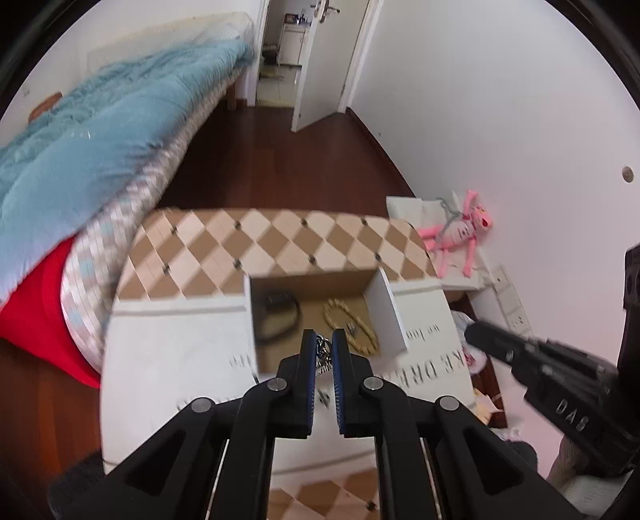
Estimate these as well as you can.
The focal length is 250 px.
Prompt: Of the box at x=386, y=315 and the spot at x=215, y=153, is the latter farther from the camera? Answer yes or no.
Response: Yes

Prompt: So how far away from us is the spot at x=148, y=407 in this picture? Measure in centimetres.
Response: About 22.4 cm

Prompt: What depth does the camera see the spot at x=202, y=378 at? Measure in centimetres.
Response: About 26.9 cm

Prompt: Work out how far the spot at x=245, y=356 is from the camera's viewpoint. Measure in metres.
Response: About 0.300 m

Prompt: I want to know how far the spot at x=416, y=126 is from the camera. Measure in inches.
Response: About 44.9 in

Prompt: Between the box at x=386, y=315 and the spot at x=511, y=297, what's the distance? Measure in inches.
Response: About 28.2 in

